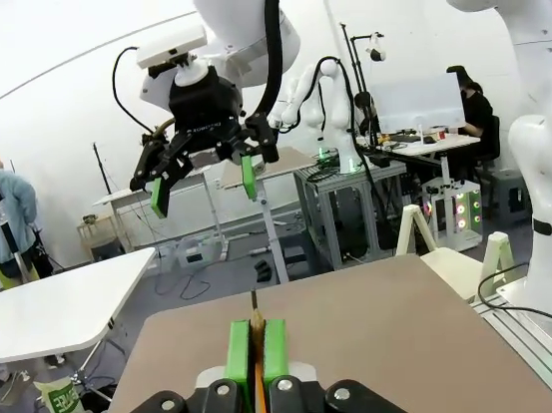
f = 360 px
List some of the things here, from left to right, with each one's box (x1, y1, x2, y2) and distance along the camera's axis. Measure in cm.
1. metal pole stand: [71, 338, 127, 402]; 187.2 cm
2. metal pole stand: [256, 180, 289, 284]; 237.5 cm
3. computer monitor: [370, 73, 465, 134]; 218.6 cm
4. white table: [392, 134, 480, 248]; 214.6 cm
5. white chair: [396, 206, 514, 302]; 94.4 cm
6. black office chair: [471, 116, 501, 208]; 270.3 cm

